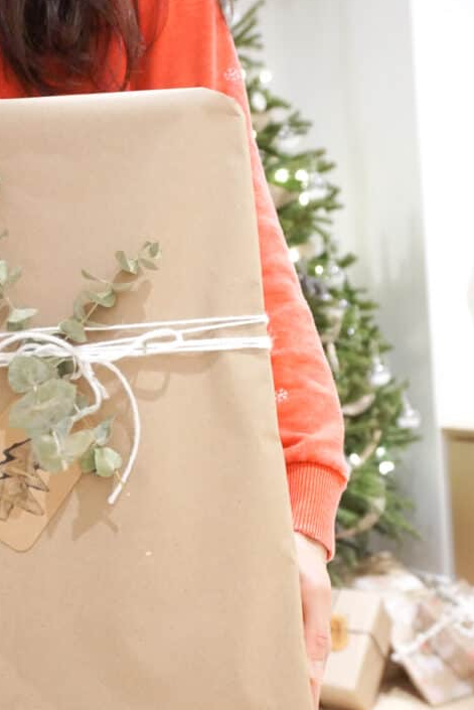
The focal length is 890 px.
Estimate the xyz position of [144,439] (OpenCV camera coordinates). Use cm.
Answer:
(-5, 4, 46)

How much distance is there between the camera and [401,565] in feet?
8.65

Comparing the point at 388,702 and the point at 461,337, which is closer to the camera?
the point at 388,702

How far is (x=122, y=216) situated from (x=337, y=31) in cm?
302

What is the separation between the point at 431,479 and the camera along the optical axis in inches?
111

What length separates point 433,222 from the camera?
2853 mm

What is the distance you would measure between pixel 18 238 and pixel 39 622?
7.7 inches

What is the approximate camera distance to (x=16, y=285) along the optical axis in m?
0.46

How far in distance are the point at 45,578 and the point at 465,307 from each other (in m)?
2.59

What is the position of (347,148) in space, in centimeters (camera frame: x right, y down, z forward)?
(41, -75, 325)

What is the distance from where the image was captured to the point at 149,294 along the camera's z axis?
0.47 meters

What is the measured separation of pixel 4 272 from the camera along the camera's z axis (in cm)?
45

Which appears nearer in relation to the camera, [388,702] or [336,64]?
[388,702]

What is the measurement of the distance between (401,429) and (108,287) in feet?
7.30

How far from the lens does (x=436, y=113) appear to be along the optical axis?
287cm

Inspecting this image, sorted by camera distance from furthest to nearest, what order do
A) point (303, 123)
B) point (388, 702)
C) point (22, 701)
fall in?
point (303, 123)
point (388, 702)
point (22, 701)

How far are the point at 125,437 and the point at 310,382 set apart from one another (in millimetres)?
149

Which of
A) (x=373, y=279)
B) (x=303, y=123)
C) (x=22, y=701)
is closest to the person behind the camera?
(x=22, y=701)

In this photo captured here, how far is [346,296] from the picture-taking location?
265 cm

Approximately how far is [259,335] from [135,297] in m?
0.07

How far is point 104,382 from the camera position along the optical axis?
46 cm

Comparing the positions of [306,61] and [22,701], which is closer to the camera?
[22,701]

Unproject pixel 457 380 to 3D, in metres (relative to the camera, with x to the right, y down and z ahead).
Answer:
(0.72, 0.08, 2.87)
